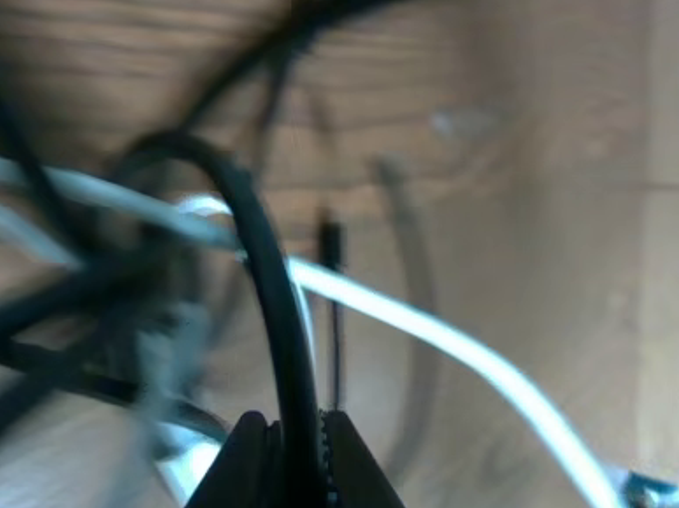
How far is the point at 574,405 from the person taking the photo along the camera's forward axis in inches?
22.58

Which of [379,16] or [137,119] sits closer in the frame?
[137,119]

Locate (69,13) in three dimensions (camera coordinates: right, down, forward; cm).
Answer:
(-7.4, -6.6, 14.9)

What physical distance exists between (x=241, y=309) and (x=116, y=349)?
5.1cm

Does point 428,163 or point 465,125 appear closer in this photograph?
point 428,163

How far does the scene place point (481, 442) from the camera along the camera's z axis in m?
0.403

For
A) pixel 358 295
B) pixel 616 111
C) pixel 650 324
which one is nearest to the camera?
pixel 358 295

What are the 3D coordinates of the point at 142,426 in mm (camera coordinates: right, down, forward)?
(-63, 56, 180)

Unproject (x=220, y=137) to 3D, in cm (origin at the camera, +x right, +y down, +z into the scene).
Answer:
(-4.2, -4.1, 19.5)

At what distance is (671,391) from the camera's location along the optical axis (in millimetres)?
766

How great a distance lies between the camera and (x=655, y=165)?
0.727 m

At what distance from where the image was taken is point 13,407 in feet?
0.481

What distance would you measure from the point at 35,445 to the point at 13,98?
0.310ft

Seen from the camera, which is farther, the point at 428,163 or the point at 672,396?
the point at 672,396

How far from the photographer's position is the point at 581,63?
0.508 metres

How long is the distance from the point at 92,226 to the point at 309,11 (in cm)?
12.6

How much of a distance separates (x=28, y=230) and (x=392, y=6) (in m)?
0.200

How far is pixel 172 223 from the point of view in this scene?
0.584 feet

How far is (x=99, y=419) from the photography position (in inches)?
6.59

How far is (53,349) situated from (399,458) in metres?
0.212

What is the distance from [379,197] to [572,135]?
0.298m

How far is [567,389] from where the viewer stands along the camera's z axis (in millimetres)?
554

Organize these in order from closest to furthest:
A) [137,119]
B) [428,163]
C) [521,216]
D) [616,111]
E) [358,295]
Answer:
1. [137,119]
2. [358,295]
3. [428,163]
4. [521,216]
5. [616,111]
